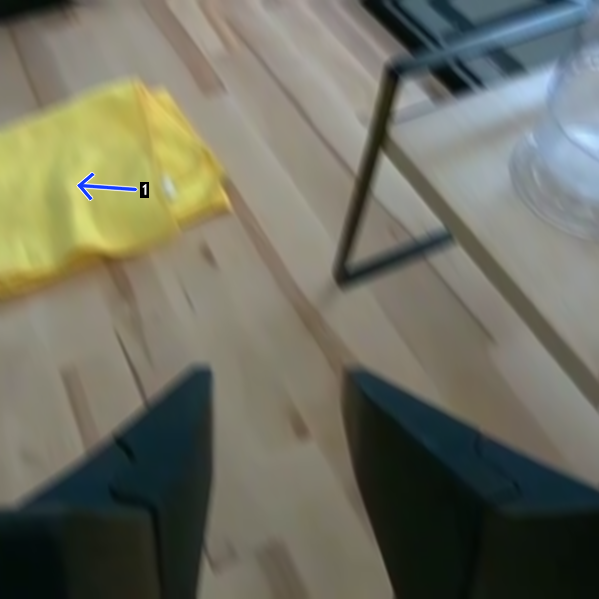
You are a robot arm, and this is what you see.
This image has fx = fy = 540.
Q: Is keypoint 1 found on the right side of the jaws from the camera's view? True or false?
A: False
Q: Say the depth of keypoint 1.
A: 43.0 cm
